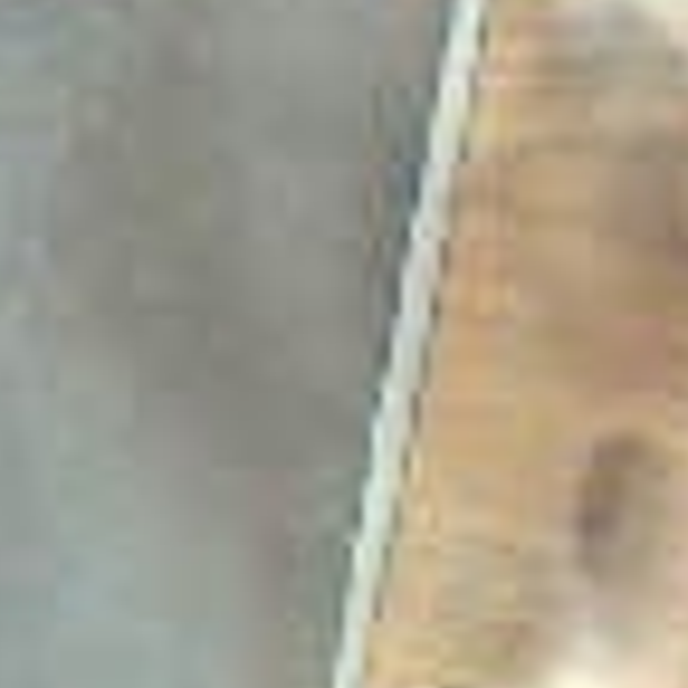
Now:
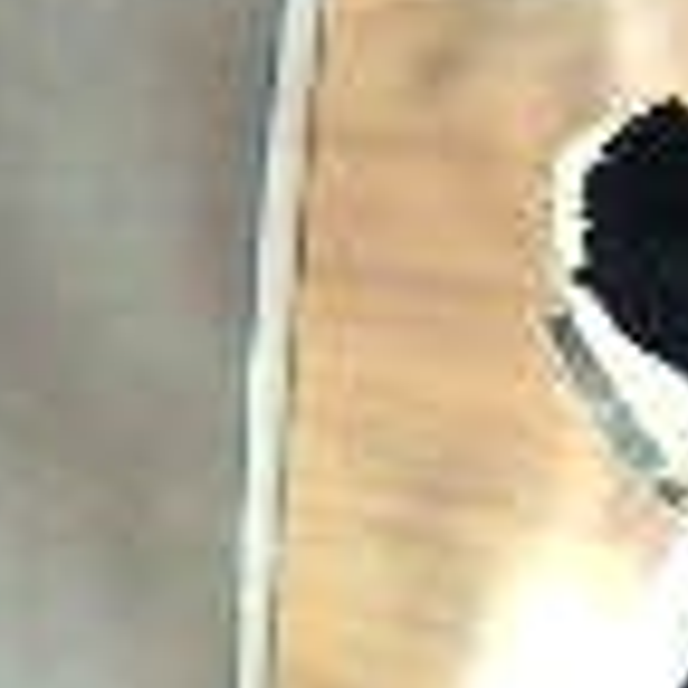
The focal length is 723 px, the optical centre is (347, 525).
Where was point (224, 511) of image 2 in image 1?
[350, 528]
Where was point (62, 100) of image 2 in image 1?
[275, 139]
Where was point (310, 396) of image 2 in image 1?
[429, 433]
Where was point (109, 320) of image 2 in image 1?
[286, 338]
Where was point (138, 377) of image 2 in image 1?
[299, 392]
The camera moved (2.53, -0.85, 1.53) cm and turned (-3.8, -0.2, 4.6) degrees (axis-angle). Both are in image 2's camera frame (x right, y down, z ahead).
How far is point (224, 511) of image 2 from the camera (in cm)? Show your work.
Same point in image 1: (350, 528)
Lens distortion: small
Corrected for the turn = (350, 528) rotated by (3.8, 0.2, -4.6) degrees = (351, 480)
Parallax in x = 351 − 224 = 127 px
Pixels from centre = 351 − 347 = 4 px
Depth = (focal length × move right − pixels from centre × move ahead) / parallax = (723 × 2.53 − 4 × 1.53) / 127 = (1829.19 − 6.12) / 127 = 1823.07 / 127 = 14.4 cm
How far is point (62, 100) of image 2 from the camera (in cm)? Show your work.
Same point in image 1: (275, 139)
Lens distortion: too large to triangulate
Estimated depth ≈ 9.5 cm
